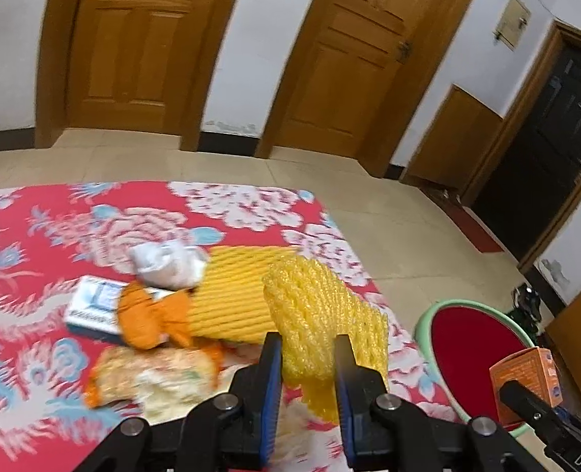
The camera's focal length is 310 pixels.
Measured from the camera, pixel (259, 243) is 36 centimetres away.
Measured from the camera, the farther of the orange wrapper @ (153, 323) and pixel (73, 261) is pixel (73, 261).
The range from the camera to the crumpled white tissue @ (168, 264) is 24 centimetres.
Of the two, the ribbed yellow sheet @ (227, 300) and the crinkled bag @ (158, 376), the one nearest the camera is the crinkled bag.
